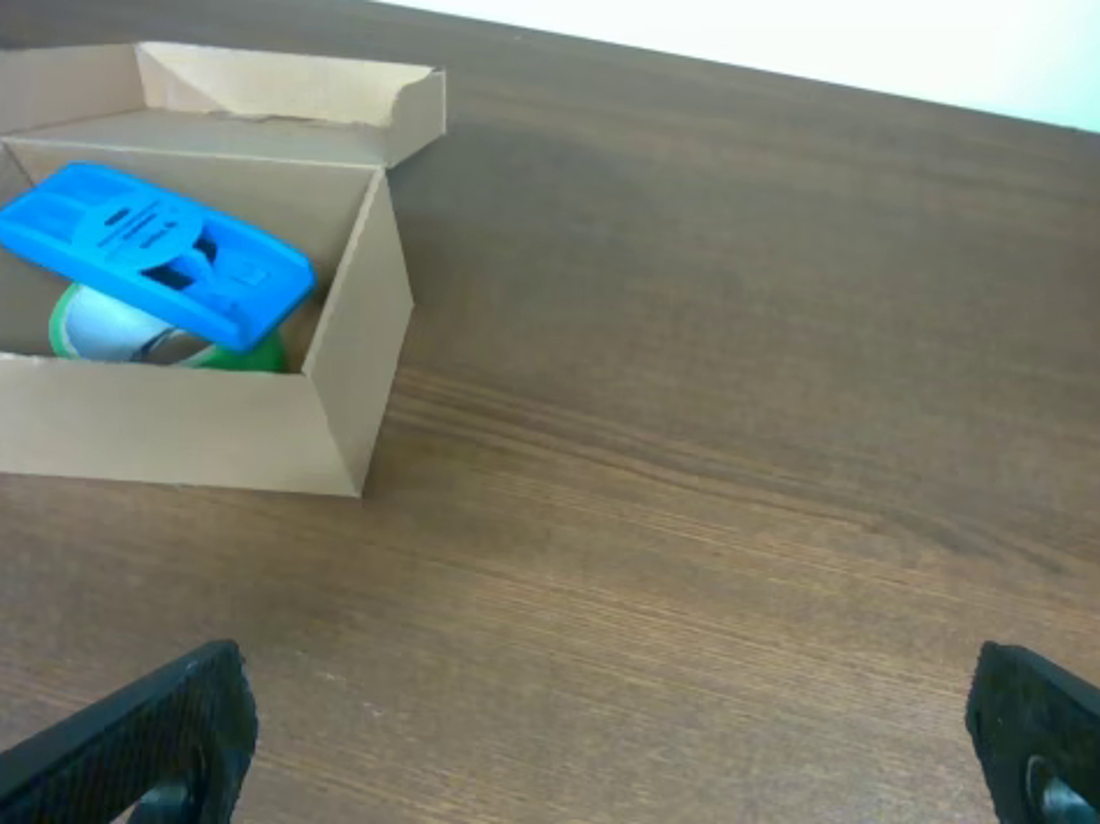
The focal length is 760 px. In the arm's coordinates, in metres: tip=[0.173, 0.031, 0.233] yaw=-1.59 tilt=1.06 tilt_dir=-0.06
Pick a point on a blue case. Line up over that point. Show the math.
Blue case: pixel (110, 230)
Where the gripper would land: below the picture
Gap right in the picture ≈ -0.219 m
Gap up in the picture ≈ 0.231 m
Picture right, in the arm's axes = (cos(yaw), sin(yaw)) = (cos(-1.59), sin(-1.59)) = (-0.019, -1.000)
Picture up, in the arm's axes = (-sin(yaw), cos(yaw)) = (1.000, -0.019)
Move = gap right × picture right + gap up × picture up = -0.219 × (-0.019, -1.000) + 0.231 × (1.000, -0.019) = (0.235, 0.215) m
Goal = tip + move = (0.173, 0.031) + (0.235, 0.215) = (0.408, 0.246) m
Distance to move = √(0.235² + 0.215²) = 0.319 m
Lined up before moving (within 0.02 m)? 0.319 ≥ 0.02, so no
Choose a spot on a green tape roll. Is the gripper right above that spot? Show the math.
Green tape roll: pixel (100, 328)
Where the gripper would land: below the picture
Gap right in the picture ≈ -0.235 m
Gap up in the picture ≈ 0.210 m
Picture right, in the arm's axes = (cos(yaw), sin(yaw)) = (cos(-1.59), sin(-1.59)) = (-0.019, -1.000)
Picture up, in the arm's axes = (-sin(yaw), cos(yaw)) = (1.000, -0.019)
Move = gap right × picture right + gap up × picture up = -0.235 × (-0.019, -1.000) + 0.210 × (1.000, -0.019) = (0.214, 0.231) m
Goal = tip + move = (0.173, 0.031) + (0.214, 0.231) = (0.387, 0.262) m
Distance to move = √(0.214² + 0.231²) = 0.315 m
Lined up (within 0.02 m)? 0.315 ≥ 0.02, so no
